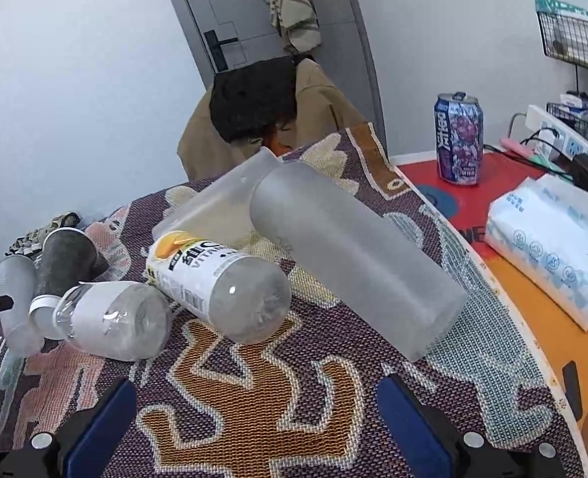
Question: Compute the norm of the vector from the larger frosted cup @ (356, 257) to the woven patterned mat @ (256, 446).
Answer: 13.9 centimeters

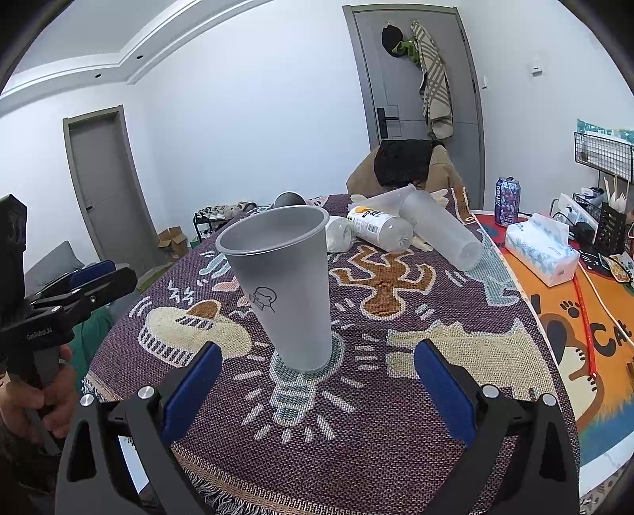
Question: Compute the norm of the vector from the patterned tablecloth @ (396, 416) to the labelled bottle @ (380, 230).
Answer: 29.1 centimeters

